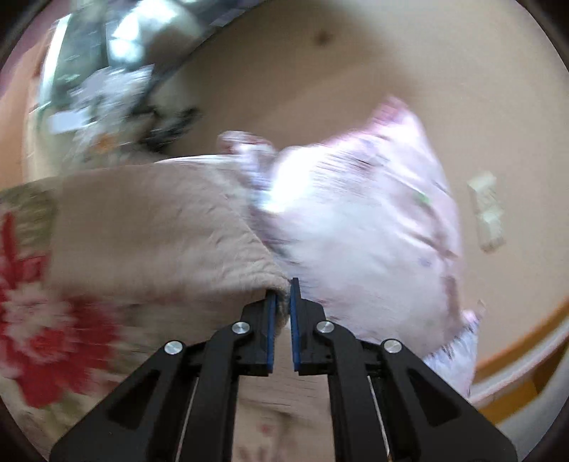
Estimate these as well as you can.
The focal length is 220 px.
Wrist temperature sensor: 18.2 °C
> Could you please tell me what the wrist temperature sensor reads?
The wrist temperature sensor reads 18.2 °C.
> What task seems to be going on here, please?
Handling a piece of beige fabric
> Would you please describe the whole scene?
A black gripper reaches in from the bottom of a tilted view, with a piece of beige fabric at its fingertips. Behind it are soft furnishings with pale pink and bold red floral patterns. A plain beige wall with a small whitish fitting is blurred in the background.
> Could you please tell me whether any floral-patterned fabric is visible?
Yes, there is.
> In this image, is point 249,177 over 15 centimetres away from the camera? (yes/no)
yes
